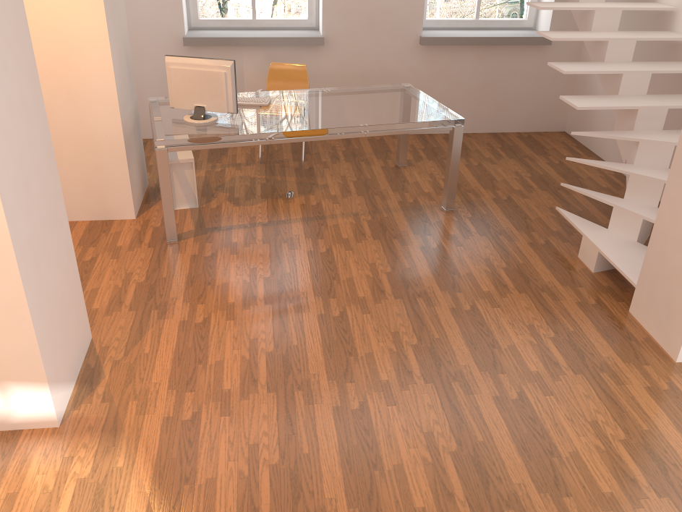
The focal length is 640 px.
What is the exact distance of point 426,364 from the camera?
3.40 meters

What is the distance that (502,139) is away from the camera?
673 cm

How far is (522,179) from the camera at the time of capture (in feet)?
18.9

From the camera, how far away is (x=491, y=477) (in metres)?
2.73

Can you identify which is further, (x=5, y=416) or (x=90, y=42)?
(x=90, y=42)

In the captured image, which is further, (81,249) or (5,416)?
(81,249)

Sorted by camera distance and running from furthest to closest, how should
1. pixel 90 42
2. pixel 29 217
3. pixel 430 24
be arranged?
1. pixel 430 24
2. pixel 90 42
3. pixel 29 217

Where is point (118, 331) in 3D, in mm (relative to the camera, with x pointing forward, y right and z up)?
(3594, -1254, -425)

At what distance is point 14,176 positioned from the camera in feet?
8.30

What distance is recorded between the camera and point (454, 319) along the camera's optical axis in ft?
12.4

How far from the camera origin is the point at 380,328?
3681 millimetres

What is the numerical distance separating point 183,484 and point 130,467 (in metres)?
0.26

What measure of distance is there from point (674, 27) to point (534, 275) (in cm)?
253

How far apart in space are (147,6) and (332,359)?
418 cm

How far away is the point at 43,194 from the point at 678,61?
4646mm

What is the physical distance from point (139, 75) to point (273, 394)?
4225mm

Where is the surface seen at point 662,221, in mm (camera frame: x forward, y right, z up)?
(3545, 1769, 189)

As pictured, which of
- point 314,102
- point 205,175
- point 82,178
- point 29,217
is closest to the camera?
point 29,217

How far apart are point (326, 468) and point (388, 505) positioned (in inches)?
12.3

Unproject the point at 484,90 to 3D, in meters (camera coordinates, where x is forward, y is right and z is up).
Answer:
(6.70, 1.50, 1.73)

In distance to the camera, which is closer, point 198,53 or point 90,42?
point 90,42

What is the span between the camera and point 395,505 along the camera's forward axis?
2591mm

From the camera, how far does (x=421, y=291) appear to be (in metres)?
4.04
